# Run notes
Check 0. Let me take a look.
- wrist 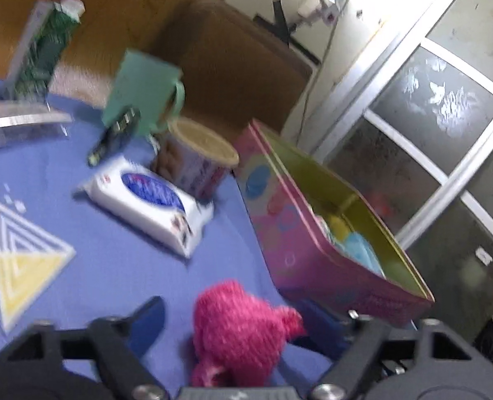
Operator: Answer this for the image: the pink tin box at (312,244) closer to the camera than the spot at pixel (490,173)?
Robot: Yes.
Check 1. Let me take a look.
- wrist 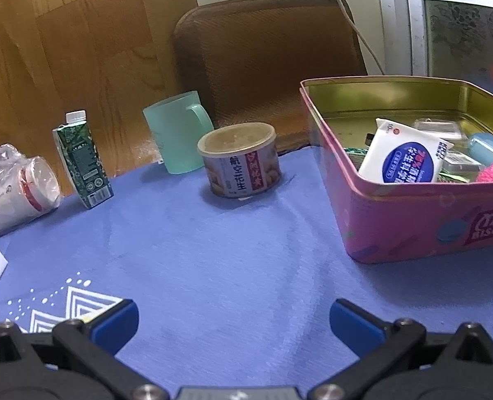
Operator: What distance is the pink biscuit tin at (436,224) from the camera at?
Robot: Somewhere near 183 millimeters.
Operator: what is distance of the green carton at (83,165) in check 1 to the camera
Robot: The camera is 355 millimeters from the green carton at (83,165) in check 1.
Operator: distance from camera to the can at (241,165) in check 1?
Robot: Around 293 millimeters.
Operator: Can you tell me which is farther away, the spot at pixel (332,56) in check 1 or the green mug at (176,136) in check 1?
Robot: the spot at pixel (332,56) in check 1
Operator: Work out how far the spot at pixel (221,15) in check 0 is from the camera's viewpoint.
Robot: Looks like 431 millimeters.
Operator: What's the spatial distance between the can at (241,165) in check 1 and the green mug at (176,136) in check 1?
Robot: Straight line: 126 millimeters.
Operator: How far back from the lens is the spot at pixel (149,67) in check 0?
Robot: Roughly 322 millimeters.
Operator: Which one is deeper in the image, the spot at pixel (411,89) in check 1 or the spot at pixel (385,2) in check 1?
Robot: The spot at pixel (385,2) in check 1 is deeper.
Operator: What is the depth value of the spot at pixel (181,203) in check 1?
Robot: Looks like 325 millimeters.
